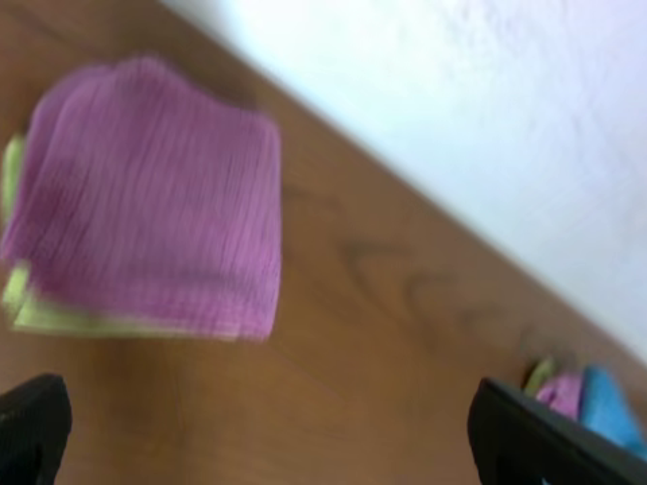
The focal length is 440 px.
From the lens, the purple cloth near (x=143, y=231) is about 9 in away.
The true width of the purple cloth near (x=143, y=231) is 6 in.
